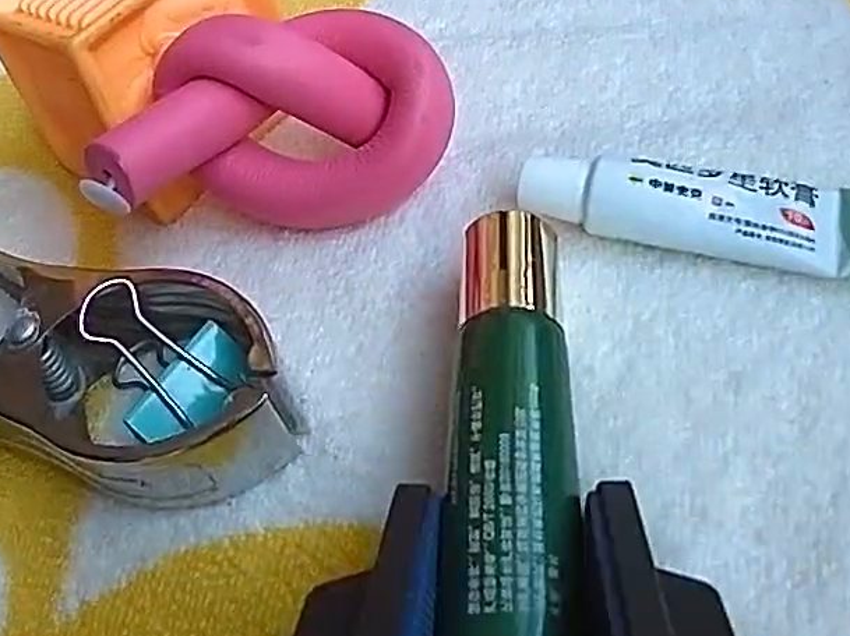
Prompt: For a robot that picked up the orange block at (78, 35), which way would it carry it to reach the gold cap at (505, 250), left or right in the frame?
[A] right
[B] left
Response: A

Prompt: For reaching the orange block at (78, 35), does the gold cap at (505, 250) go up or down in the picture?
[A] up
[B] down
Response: A

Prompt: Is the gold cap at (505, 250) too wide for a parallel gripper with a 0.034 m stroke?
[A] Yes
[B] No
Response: B

